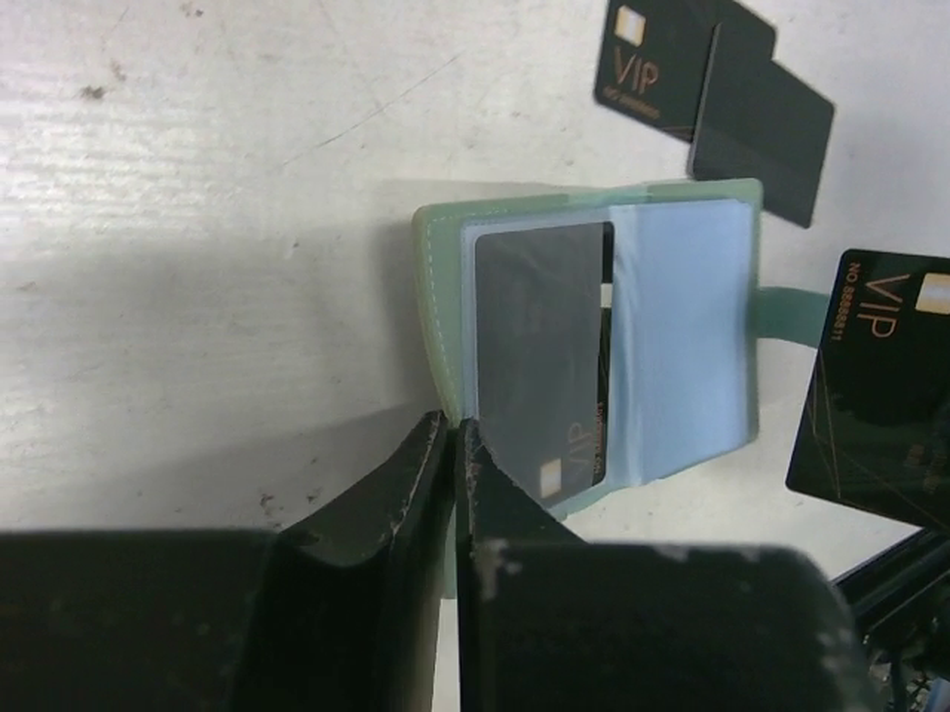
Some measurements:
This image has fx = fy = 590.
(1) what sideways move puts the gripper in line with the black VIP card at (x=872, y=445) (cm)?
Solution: right: 13.1
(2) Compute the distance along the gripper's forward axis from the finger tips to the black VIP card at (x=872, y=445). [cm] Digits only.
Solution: 1.5
